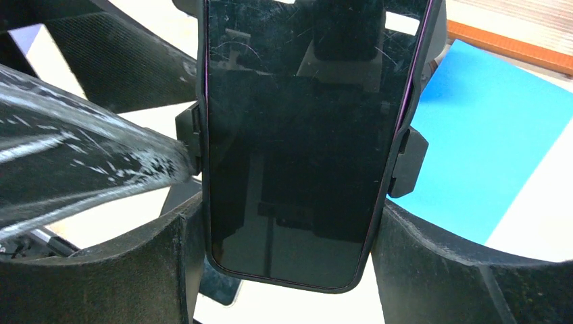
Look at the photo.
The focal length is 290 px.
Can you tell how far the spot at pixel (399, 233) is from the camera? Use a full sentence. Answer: Along the camera's viewing axis, the spot at pixel (399, 233) is 104 millimeters out.
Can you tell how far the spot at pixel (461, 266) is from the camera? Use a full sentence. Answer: Along the camera's viewing axis, the spot at pixel (461, 266) is 67 millimeters out.
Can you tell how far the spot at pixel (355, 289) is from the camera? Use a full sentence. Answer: Along the camera's viewing axis, the spot at pixel (355, 289) is 373 millimeters out.
